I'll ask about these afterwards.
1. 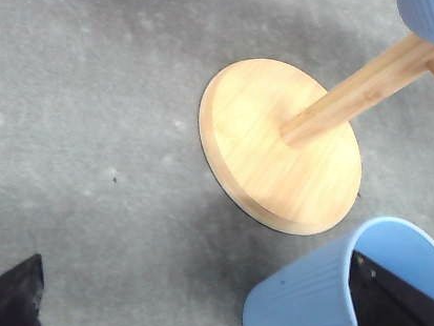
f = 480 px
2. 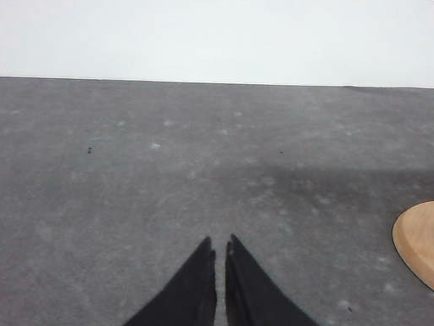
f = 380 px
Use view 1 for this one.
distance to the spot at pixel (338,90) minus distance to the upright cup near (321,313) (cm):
10.1
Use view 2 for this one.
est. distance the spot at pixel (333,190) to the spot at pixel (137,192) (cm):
21.1
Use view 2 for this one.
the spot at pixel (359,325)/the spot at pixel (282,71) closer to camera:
spot at pixel (359,325)
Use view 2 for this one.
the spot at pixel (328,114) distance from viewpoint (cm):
63.3
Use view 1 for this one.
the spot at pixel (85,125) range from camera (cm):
31.4
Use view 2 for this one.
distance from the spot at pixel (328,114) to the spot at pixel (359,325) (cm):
42.1
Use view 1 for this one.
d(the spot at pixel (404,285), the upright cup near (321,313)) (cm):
13.2
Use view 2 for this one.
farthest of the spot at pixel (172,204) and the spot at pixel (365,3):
spot at pixel (365,3)
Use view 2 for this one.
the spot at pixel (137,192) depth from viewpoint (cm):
39.2
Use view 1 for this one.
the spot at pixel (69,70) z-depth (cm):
32.4
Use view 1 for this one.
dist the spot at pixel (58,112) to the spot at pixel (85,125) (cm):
1.9
